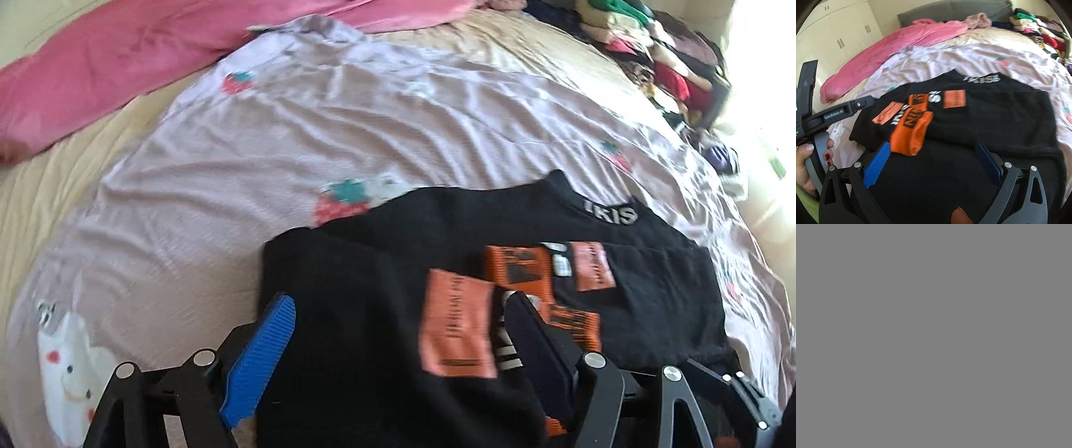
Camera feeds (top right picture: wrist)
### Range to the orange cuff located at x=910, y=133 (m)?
It's 0.170 meters away.

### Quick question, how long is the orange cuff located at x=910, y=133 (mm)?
It comes to about 86 millimeters.

